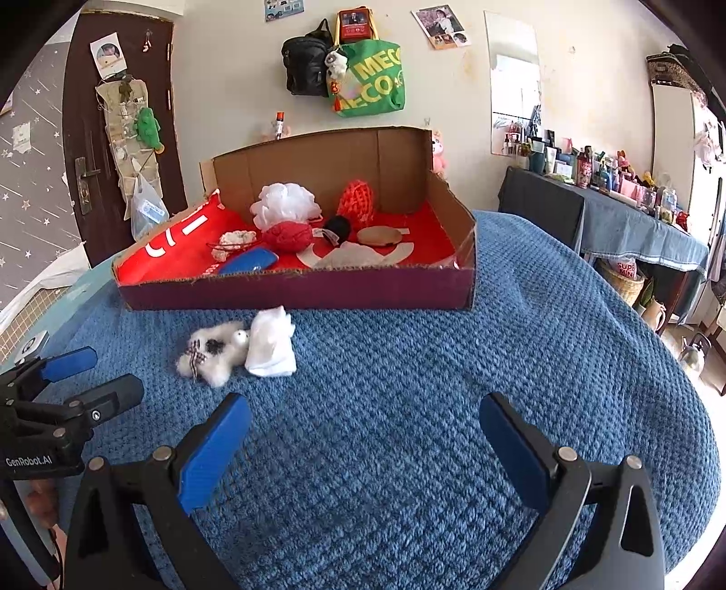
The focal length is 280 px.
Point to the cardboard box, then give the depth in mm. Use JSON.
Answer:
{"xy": [300, 291], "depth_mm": 201}

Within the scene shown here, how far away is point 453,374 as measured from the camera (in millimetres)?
157

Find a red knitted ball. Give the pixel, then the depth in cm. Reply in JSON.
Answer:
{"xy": [288, 235], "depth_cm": 28.4}

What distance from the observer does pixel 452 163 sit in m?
1.183

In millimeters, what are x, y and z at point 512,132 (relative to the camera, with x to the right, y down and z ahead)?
(754, -925, 1036)

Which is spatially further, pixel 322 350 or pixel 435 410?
pixel 322 350

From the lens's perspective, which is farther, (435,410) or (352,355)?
(352,355)

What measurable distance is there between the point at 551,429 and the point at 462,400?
0.055 meters

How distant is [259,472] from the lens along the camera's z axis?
11.3cm

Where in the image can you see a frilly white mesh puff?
[284, 202]

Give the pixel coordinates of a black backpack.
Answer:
[306,63]

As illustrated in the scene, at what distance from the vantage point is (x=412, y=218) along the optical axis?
0.390 metres

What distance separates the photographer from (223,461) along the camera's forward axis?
80 millimetres

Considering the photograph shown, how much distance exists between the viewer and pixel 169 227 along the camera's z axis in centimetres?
30.1

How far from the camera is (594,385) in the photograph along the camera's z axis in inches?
5.08

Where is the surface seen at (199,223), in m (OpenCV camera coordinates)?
(-0.255, -0.143, 0.362)

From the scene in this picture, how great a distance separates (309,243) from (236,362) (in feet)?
0.549

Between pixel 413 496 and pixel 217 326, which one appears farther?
pixel 217 326

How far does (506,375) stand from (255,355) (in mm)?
154

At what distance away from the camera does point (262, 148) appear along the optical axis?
360mm

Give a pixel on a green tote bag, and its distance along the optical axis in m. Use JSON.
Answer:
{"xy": [370, 79], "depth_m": 0.853}

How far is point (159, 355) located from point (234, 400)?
14.7cm
